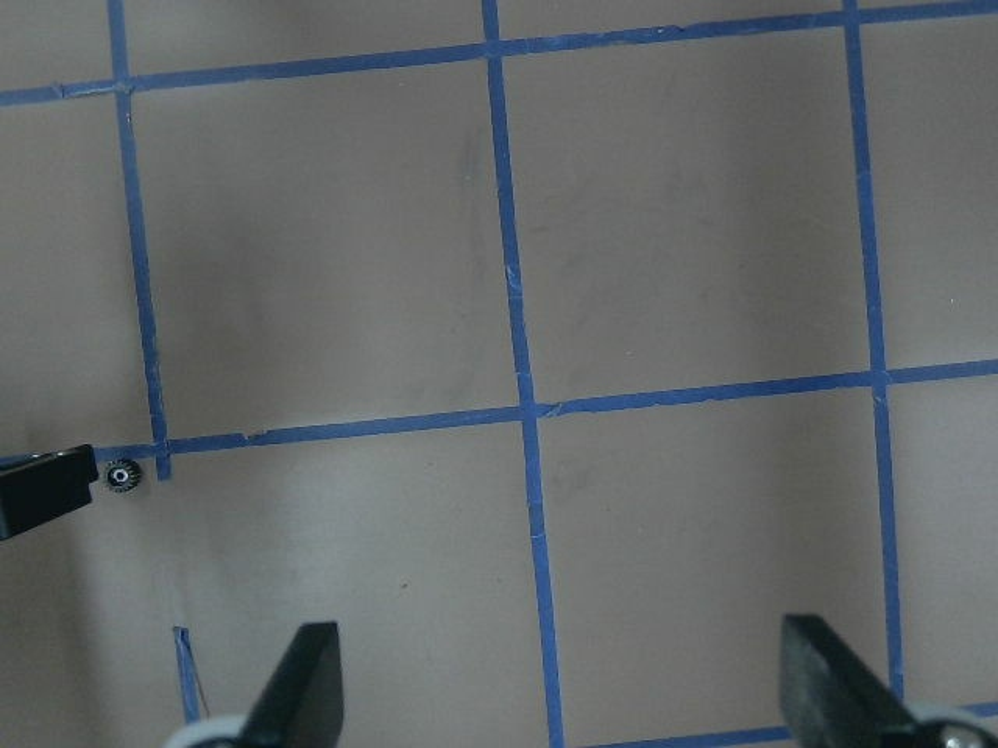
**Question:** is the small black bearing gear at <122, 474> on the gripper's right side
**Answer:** no

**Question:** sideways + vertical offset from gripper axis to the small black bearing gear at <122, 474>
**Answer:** 0.265 meters left, 0.040 meters down

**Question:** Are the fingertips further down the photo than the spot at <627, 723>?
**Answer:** no

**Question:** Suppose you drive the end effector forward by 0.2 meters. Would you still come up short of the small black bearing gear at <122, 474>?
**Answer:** yes

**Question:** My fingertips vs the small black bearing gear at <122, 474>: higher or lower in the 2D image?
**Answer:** lower

